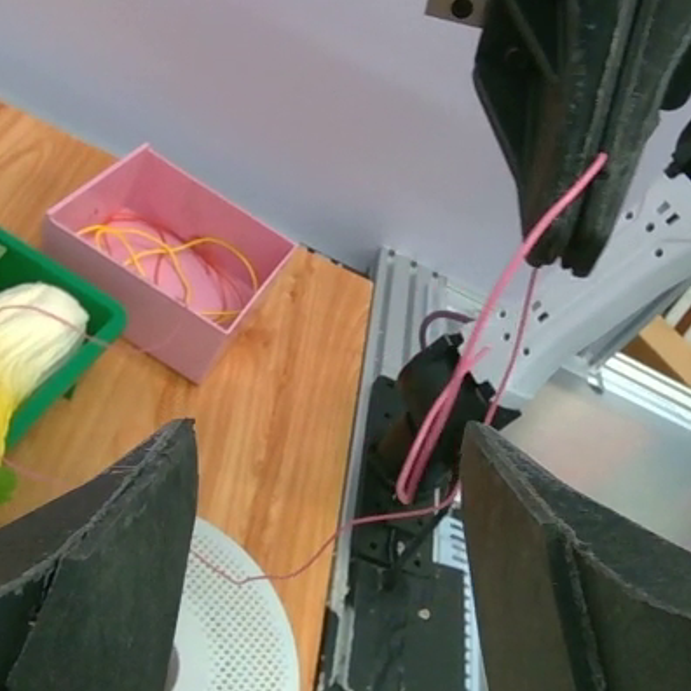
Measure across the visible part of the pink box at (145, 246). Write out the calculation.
True size ≈ 19.2 cm
Edges: (70, 194), (246, 316)
Size in the image = √((246 − 70)² + (316 − 194)²) = 214 px
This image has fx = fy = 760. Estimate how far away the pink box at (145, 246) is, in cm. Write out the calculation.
Distance = focal length × true size ÷ size in the image = 760 × 19.2 ÷ 214 = 68.2 cm
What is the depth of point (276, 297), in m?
0.751
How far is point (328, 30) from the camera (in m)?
0.731
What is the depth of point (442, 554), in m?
0.635
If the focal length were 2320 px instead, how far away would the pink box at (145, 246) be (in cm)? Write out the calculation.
Distance = focal length × true size ÷ size in the image = 2320 × 19.2 ÷ 214 = 208.1 cm
